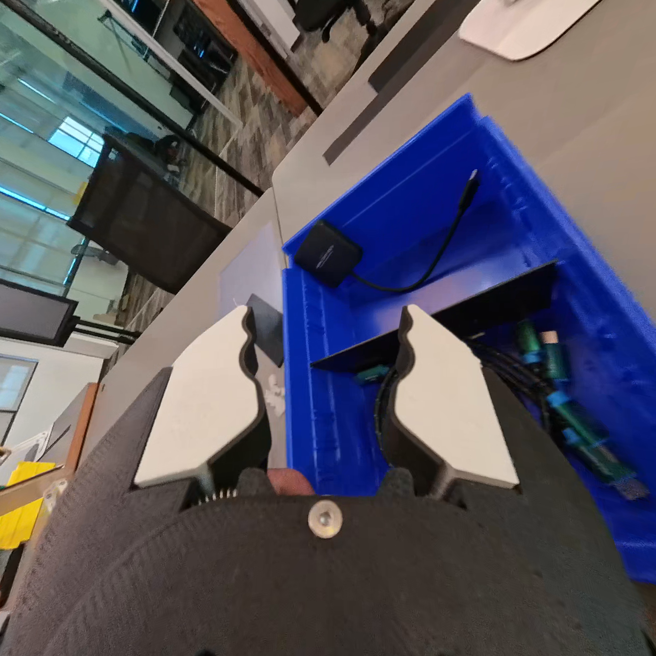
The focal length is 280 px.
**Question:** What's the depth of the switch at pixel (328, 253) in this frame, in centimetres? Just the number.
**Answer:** 29.5

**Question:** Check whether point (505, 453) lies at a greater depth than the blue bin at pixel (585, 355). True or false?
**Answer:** false

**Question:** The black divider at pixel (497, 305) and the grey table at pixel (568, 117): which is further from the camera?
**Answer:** grey table

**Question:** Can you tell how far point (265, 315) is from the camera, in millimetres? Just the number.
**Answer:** 508

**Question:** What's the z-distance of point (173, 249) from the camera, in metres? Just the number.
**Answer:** 1.077

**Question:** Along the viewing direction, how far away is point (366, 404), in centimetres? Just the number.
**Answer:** 29.4

